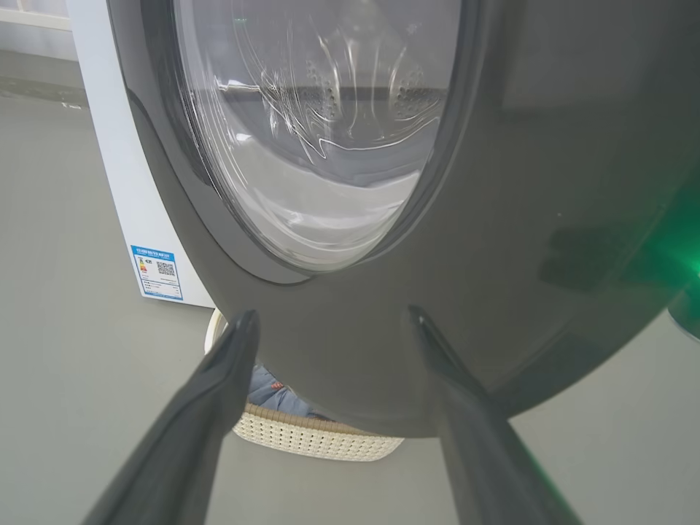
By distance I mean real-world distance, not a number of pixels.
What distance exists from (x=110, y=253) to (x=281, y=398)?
46.6 cm

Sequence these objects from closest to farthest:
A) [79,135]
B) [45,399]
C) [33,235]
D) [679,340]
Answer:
[45,399]
[33,235]
[679,340]
[79,135]

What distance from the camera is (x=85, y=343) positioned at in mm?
521

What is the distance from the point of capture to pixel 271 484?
0.437m

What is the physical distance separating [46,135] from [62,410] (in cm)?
83.8

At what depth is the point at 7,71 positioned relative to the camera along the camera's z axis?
97.4 centimetres

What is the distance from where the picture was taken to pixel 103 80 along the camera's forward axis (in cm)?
37.3

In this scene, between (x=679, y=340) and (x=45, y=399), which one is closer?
(x=45, y=399)

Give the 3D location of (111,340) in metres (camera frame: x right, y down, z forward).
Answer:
(-0.359, 0.119, 0.534)

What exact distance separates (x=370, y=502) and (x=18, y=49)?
5.017 feet

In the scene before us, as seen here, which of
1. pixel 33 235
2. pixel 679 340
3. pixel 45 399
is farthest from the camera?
pixel 679 340

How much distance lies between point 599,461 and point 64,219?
3.390 ft

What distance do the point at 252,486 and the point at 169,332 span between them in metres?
0.265

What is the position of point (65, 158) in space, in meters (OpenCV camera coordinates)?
(-0.708, -0.259, 0.864)

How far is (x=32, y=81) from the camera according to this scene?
97.4 centimetres

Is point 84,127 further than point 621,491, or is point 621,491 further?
point 84,127

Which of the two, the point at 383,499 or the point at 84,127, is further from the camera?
the point at 84,127

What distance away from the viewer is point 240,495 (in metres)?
0.421

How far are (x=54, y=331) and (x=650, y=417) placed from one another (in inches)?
38.37

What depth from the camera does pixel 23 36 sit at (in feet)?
3.286

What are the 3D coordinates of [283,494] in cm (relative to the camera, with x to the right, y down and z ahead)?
(-7.9, 27.6, 43.2)

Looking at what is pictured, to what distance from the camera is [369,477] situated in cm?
46.5

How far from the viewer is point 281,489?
0.435m
